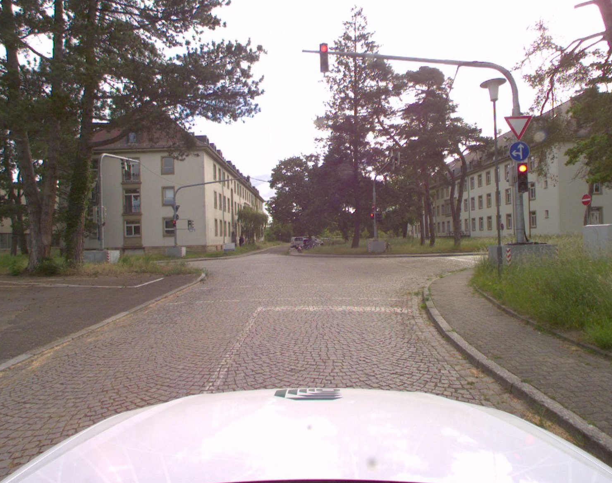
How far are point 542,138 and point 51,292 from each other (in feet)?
56.7

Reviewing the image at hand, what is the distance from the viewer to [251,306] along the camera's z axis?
9.25m

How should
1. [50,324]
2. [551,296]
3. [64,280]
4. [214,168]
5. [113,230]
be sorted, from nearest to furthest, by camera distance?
[551,296]
[50,324]
[64,280]
[113,230]
[214,168]

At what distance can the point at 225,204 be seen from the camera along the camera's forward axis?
56.8 m

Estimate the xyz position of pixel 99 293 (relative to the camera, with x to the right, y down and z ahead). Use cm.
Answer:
(-620, 155, 1199)

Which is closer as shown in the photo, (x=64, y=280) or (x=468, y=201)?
(x=64, y=280)

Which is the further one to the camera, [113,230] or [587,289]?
[113,230]

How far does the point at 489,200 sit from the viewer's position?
207 ft

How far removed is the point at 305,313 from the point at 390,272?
9.61 m

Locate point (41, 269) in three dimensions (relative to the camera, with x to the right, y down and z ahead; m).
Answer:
(-11.21, 1.17, 16.90)

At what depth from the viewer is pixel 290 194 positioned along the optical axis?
52.9 m

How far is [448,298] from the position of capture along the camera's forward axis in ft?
30.6

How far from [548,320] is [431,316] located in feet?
6.79

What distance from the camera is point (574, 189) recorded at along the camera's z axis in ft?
149

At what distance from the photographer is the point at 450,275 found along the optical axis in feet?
49.0

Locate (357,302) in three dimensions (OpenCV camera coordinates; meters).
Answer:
(1.22, 1.43, 9.61)

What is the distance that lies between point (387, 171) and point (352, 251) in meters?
7.61

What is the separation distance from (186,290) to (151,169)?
35.8 meters

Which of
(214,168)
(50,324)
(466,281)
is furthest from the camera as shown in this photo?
(214,168)

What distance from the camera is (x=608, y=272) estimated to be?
6418 millimetres

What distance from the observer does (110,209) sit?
4493cm

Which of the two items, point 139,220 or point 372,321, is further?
point 139,220

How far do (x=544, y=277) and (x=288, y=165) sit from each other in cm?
4976
